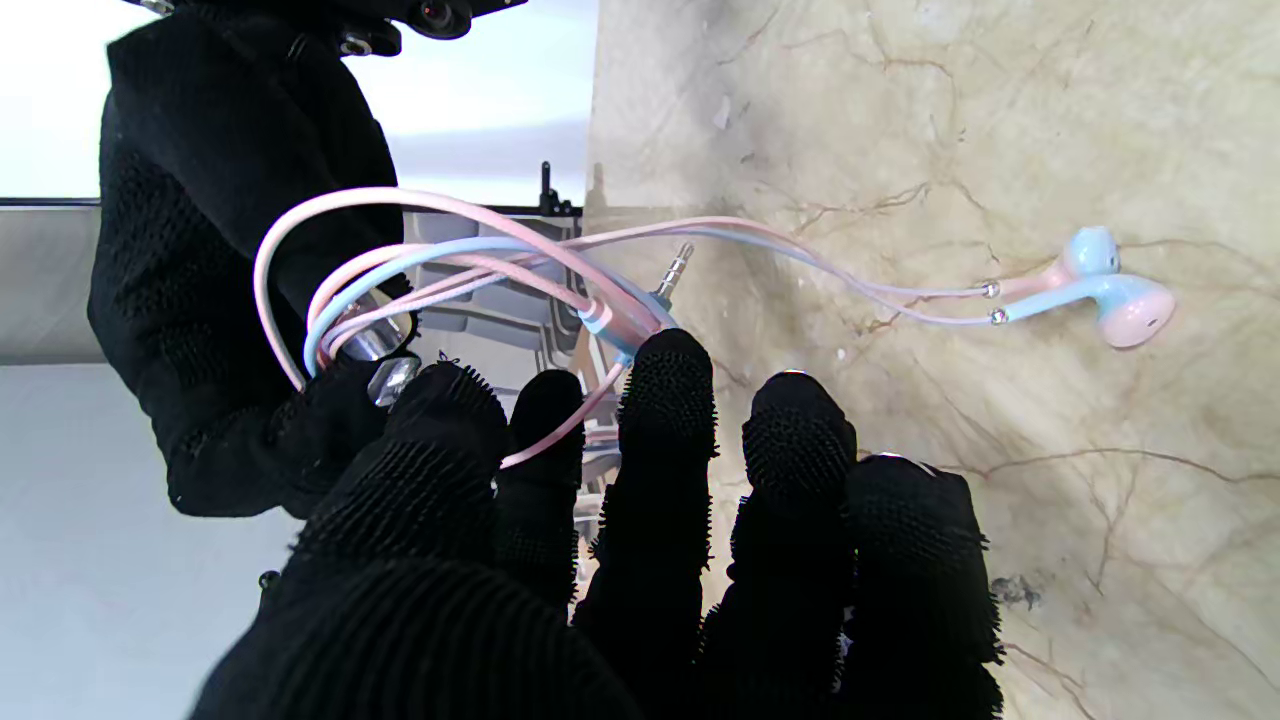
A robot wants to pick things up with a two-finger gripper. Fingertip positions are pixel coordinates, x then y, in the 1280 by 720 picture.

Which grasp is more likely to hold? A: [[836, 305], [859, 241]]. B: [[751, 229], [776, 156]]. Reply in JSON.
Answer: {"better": "A", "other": "slips"}

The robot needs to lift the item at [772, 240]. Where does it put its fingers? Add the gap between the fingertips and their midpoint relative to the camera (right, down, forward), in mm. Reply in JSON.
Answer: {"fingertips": [[813, 282], [826, 224]], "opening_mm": 28, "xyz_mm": [95, -60, 265]}

